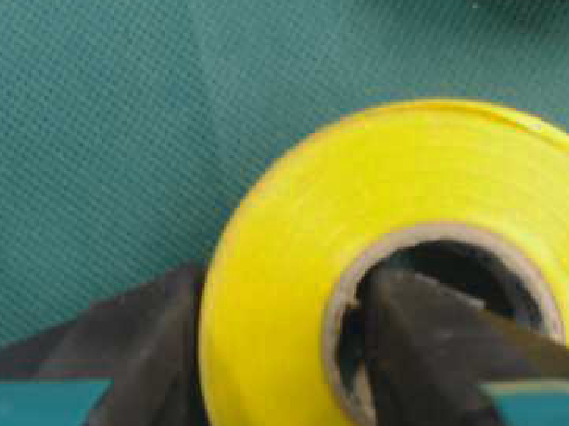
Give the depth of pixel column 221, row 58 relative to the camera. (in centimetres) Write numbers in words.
seventeen centimetres
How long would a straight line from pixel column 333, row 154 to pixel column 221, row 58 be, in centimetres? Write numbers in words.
four centimetres
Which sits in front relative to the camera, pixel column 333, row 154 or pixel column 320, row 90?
pixel column 333, row 154
